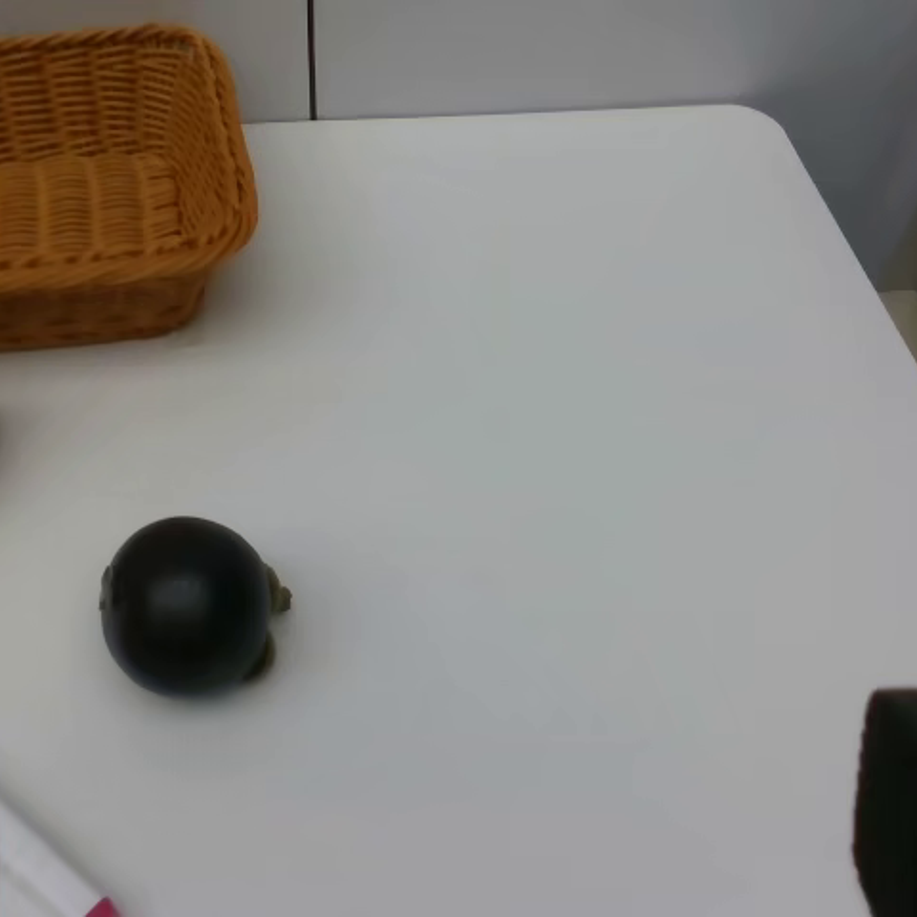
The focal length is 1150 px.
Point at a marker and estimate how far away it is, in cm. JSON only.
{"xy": [29, 860], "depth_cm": 37.4}
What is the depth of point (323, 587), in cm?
45.5
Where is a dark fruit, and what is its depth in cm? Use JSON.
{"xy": [190, 600], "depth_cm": 38.6}
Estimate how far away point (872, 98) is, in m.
0.696
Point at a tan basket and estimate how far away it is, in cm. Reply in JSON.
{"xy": [12, 191], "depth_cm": 60.3}
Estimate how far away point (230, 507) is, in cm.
48.1
